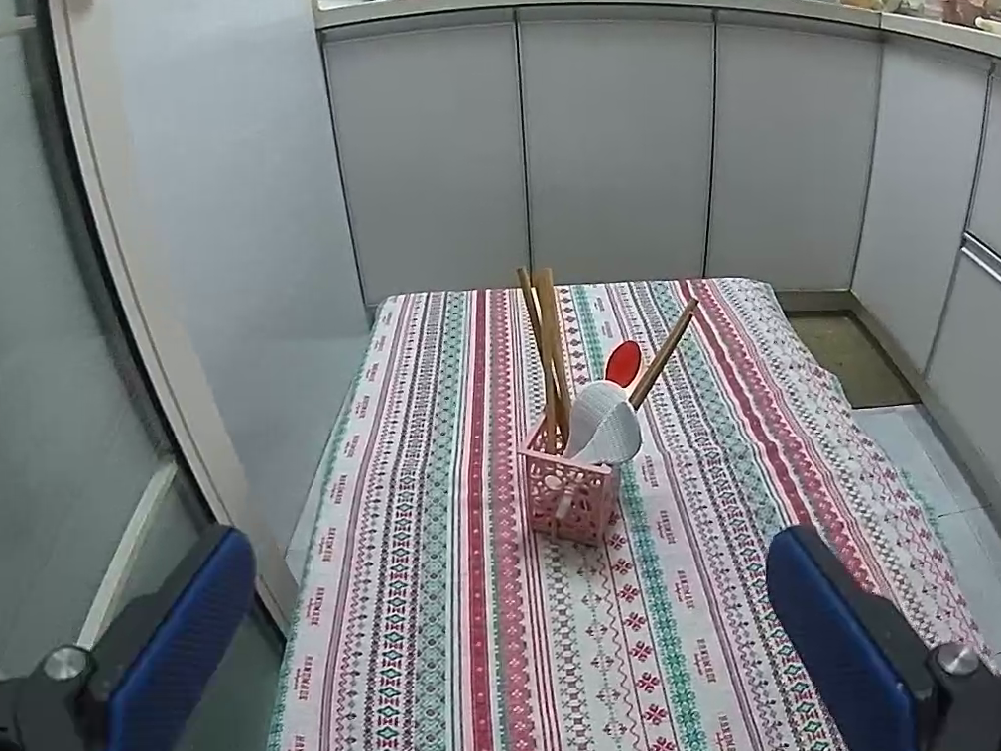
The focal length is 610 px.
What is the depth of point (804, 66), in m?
1.07
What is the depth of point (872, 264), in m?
1.27
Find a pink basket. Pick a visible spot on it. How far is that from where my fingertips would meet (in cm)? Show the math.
Where the fingertips would meet: pixel (508, 522), depth ~ 13.1 cm
Pink basket: pixel (570, 501), depth ~ 45.8 cm
Ahead = object depth - fingertip depth = 45.8 - 13.1 = 32.7 cm
Right of the fingertips ~ 4.7 cm
Down from the fingertips ~ 7.0 cm
Straight-line distance = sqrt(ahead**2 + right**2 + down**2) = sqrt(32.7**2 + 4.7**2 + 7.0**2) = 33.8 cm
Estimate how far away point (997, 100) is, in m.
0.72
